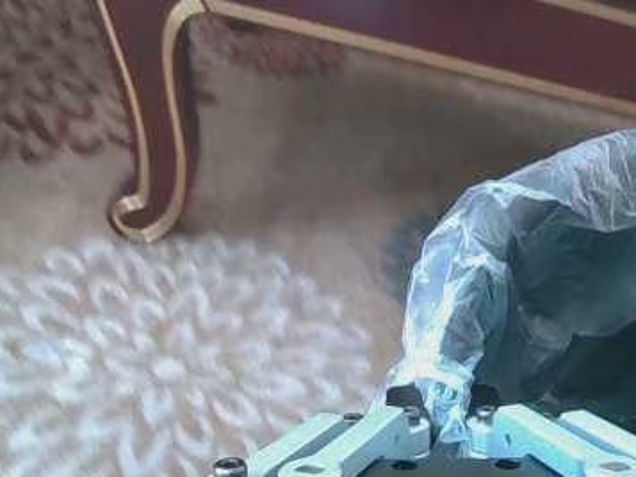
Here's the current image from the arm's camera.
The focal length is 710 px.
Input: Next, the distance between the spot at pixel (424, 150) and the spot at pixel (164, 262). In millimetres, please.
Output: Estimated: 528 mm.
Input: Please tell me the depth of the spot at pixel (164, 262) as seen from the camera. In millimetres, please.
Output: Roughly 861 mm.
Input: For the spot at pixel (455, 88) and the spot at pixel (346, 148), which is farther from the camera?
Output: The spot at pixel (455, 88) is more distant.
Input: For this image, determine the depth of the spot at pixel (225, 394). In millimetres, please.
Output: 727 mm.
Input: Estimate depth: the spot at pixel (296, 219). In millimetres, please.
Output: Around 975 mm.
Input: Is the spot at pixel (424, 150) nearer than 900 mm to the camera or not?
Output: No.
